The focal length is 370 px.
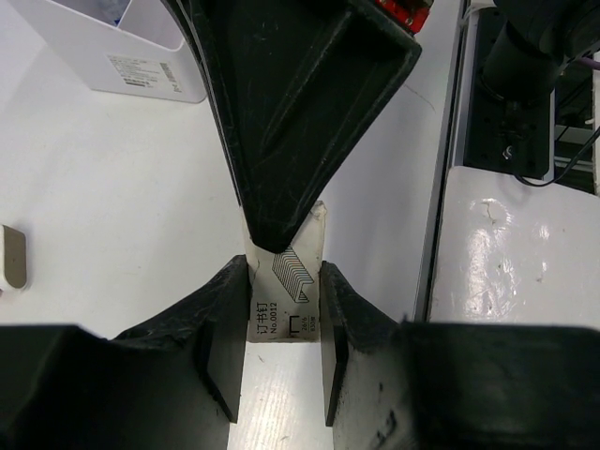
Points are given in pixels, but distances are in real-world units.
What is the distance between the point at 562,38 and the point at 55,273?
0.446m

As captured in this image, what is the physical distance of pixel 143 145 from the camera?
371mm

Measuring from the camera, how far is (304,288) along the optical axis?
109 millimetres

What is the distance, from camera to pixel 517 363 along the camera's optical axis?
0.109 feet

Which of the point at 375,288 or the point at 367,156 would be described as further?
the point at 367,156

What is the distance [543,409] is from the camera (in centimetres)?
3.2

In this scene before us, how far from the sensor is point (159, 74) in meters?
0.351

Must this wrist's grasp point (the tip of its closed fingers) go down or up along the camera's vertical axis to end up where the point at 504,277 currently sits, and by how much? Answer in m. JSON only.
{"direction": "down", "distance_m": 0.023}

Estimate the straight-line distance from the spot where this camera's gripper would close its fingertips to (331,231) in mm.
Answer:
177

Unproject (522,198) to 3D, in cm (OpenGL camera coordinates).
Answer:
(19.4, 2.6, -31.9)

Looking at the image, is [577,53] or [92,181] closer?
[577,53]

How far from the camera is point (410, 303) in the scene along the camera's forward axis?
0.296 meters

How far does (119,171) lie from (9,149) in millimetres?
130

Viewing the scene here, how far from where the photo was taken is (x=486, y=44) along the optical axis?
0.373 metres

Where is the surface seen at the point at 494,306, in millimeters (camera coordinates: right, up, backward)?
(153, -61, -288)

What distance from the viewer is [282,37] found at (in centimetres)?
10.7

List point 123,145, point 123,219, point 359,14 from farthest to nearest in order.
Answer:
point 123,145
point 123,219
point 359,14

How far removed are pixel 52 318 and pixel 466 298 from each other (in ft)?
1.133

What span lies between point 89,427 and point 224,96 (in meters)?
0.099

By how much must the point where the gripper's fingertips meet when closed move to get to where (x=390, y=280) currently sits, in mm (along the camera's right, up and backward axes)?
(80, -27, -154)

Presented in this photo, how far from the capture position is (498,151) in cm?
33.2

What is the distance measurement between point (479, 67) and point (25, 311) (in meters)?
0.479

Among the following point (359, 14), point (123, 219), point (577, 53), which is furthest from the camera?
point (123, 219)

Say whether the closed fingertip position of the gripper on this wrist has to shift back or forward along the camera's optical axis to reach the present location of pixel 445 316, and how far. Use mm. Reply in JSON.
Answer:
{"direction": "forward", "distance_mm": 138}

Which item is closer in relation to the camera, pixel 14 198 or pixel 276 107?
pixel 276 107

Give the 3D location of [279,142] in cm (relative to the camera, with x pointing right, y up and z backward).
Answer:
(-0.6, 2.7, -11.7)

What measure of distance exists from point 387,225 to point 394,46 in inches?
8.87
